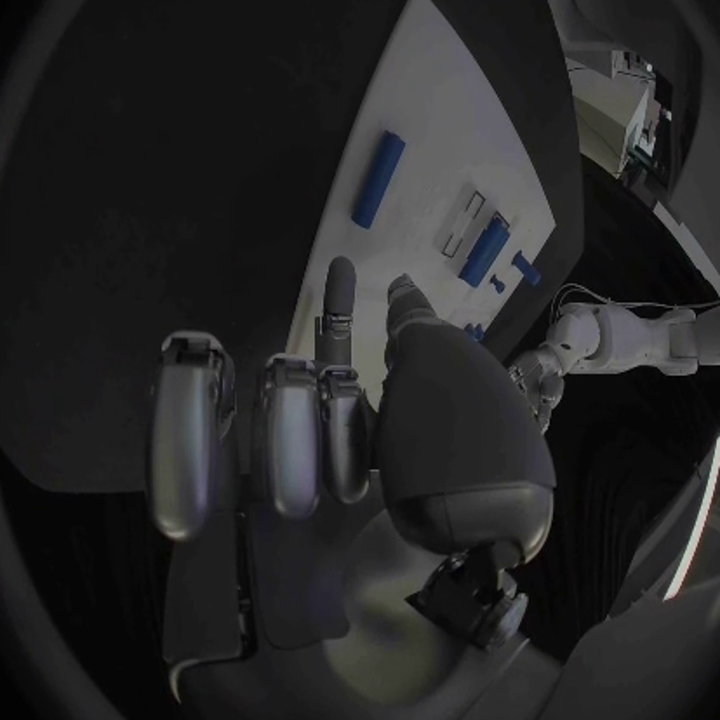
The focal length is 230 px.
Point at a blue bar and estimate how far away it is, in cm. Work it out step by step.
Pixel: (378, 176)
Opposite edges: (358, 223), (395, 136)
Size in pixels = sqrt((395 - 358)**2 + (223 - 136)**2) = 95 px
Physical size ~ 5.1 cm
Distance from the camera = focal length * physical size / size in pixels = 230 * 5.1 / 95 = 12.3 cm
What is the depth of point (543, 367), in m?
0.36
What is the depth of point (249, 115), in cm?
9.0
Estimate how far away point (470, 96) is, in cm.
12.7
